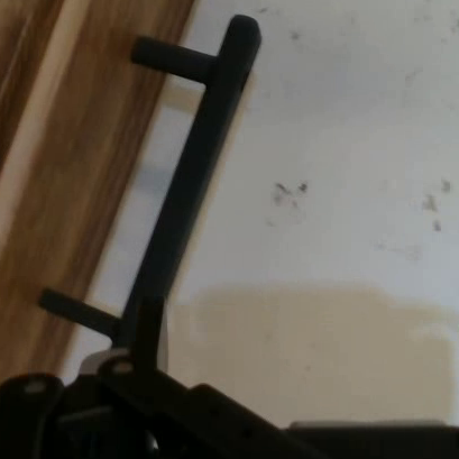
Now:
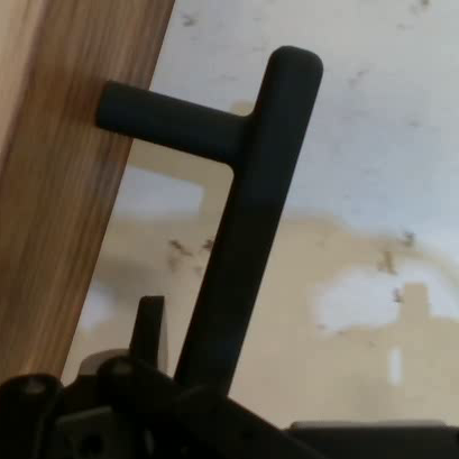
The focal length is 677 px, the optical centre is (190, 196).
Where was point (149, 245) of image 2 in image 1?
[262, 185]
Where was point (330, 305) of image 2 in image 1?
[387, 231]
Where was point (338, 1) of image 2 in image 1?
[403, 23]
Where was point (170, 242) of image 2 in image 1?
[276, 184]
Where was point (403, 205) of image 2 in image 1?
[443, 163]
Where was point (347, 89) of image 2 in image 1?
[407, 82]
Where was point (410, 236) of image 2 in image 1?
[447, 184]
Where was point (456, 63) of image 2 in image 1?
out of view
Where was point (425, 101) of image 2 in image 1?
out of view
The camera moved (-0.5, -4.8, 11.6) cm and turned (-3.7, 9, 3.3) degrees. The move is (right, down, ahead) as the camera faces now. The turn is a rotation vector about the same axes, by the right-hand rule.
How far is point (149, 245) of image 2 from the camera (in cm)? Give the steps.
In image 1: (262, 185)
Lens distortion: small
Without the rotation = (262, 185) rotated by (3.7, -9, -3.3) degrees = (153, 140)
Disparity in y = 140 − 245 = -105 px
Pixels from centre = 140 − 196 = -56 px
Depth = (focal length × move down − pixels from centre × move ahead) ÷ disparity = (677 × (-4.8) − (-56) × 11.6) ÷ (-105) = (-3249.6 − (-649.6)) ÷ (-105) = -2600 ÷ (-105) = 24.8 cm
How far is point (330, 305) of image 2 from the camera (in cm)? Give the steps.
In image 1: (387, 231)
Lens distortion: small
Without the rotation = (387, 231) rotated by (3.7, -9, -3.3) degrees = (276, 179)
Disparity in y = 179 − 305 = -126 px
Pixels from centre = 179 − 196 = -17 px
Depth = (focal length × move down − pixels from centre × move ahead) ÷ disparity = (677 × (-4.8) − (-17) × 11.6) ÷ (-126) = (-3249.6 − (-197.2)) ÷ (-126) = -3052.4 ÷ (-126) = 24.2 cm
